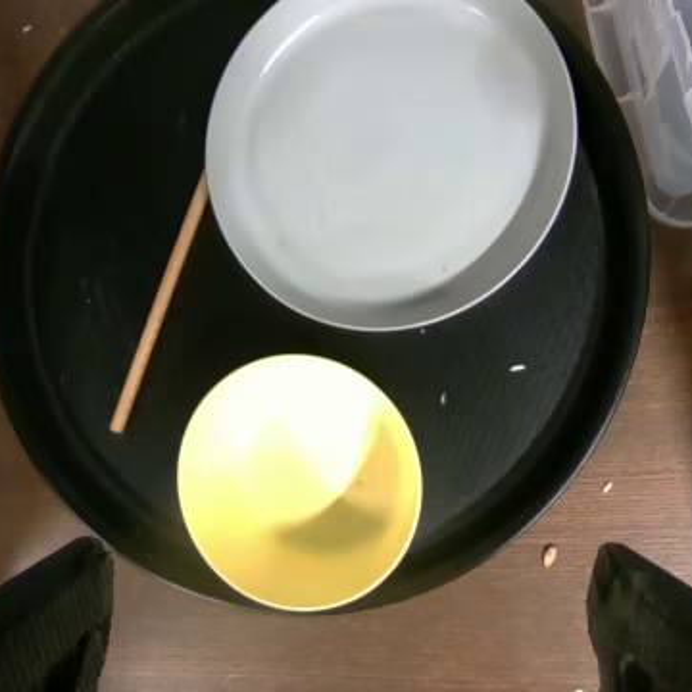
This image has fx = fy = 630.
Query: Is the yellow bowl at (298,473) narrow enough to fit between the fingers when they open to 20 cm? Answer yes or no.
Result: Yes.
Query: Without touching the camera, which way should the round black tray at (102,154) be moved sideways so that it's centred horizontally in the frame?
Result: Right.
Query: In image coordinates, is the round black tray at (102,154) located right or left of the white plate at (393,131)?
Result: Left.
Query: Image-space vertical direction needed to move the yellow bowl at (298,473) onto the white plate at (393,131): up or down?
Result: Up.
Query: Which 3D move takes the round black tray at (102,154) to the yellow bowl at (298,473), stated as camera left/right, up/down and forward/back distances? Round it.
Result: Right: 12 cm, then down: 18 cm, then back: 4 cm.
